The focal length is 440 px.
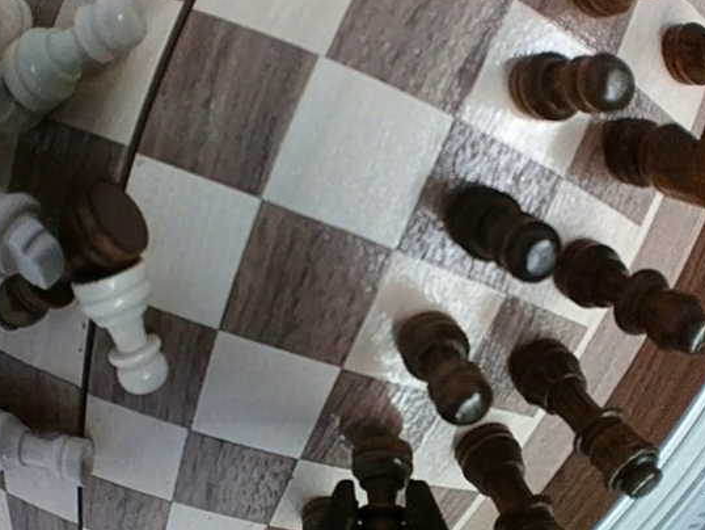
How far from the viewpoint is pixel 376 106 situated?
0.273 ft

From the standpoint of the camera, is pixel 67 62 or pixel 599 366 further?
pixel 599 366

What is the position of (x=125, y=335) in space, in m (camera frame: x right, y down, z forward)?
(-0.046, 0.014, 0.080)

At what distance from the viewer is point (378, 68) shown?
0.265ft

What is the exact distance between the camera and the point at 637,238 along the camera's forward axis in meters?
0.100

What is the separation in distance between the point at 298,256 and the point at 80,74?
57 mm

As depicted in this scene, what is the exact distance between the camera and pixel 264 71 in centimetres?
7.9

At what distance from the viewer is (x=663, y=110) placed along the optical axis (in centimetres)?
8.9

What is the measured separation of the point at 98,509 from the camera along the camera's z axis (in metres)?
0.109

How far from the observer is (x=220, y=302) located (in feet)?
0.303

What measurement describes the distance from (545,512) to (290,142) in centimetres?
9.8

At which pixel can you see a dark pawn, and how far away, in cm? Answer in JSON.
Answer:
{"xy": [381, 467], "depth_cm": 9.3}

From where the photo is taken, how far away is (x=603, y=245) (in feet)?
0.302

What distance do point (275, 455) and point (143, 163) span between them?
0.256 feet

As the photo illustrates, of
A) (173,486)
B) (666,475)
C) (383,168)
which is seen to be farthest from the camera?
(666,475)

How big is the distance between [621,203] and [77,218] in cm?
12.0

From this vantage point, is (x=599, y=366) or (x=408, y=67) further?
(x=599, y=366)

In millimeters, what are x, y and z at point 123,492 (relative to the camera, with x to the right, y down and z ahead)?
(-69, 66, 107)
